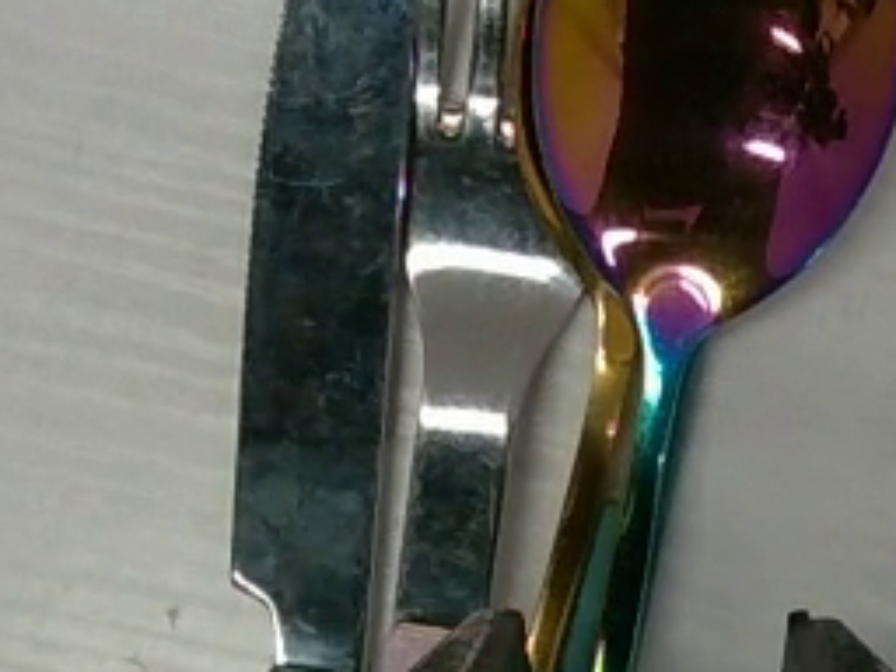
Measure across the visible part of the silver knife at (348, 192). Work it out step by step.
Real span ≈ 1.7 cm
Endpoints: (258, 186), (401, 197)
Apparent span = √((401 − 258)² + (197 − 186)²) = 143 px
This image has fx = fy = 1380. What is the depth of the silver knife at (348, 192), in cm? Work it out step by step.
Depth = focal length × real span ÷ apparent span = 1380 × 1.7 ÷ 143 = 16.4 cm
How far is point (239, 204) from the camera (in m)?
0.17
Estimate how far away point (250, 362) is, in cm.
16.6
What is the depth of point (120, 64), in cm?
16.3
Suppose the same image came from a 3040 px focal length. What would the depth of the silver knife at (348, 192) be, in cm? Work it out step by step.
Depth = focal length × real span ÷ apparent span = 3040 × 1.7 ÷ 143 = 36.1 cm
